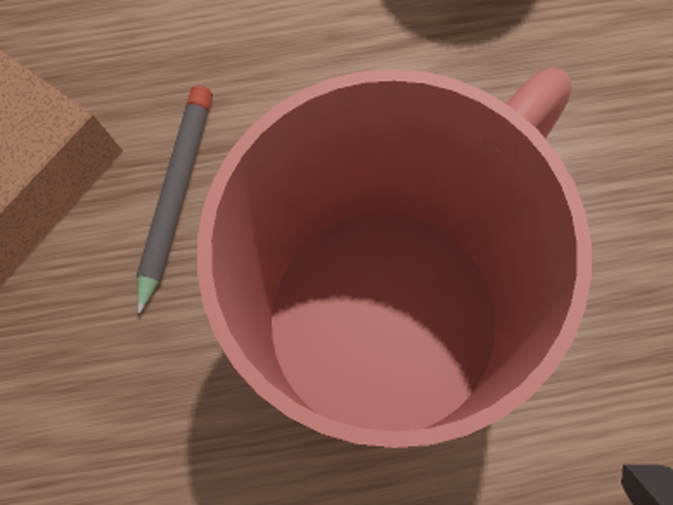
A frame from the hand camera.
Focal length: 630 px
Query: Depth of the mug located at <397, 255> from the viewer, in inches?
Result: Roughly 8.8 in.
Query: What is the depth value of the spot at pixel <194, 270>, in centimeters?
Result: Roughly 22.9 cm.
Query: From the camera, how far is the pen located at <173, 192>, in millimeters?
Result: Roughly 230 mm.
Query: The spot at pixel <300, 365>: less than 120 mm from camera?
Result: No.
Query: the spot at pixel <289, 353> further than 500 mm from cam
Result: No.
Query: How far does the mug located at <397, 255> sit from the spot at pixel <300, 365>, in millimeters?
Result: Roughly 51 mm.
